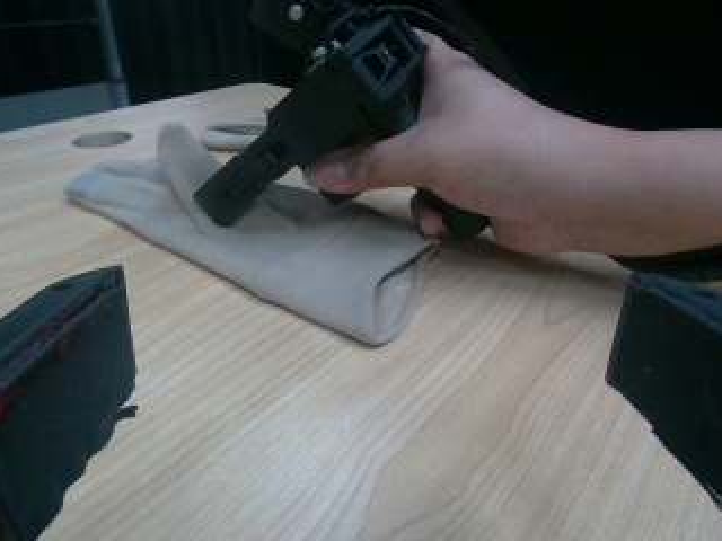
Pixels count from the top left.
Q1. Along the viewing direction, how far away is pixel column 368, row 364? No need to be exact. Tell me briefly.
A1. I'd estimate 192 mm.

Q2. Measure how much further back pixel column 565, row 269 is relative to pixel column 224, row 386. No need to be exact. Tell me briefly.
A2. 83 mm farther.

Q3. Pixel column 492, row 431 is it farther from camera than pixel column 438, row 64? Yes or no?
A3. No

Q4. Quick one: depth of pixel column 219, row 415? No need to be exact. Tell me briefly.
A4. Somewhere near 166 mm.

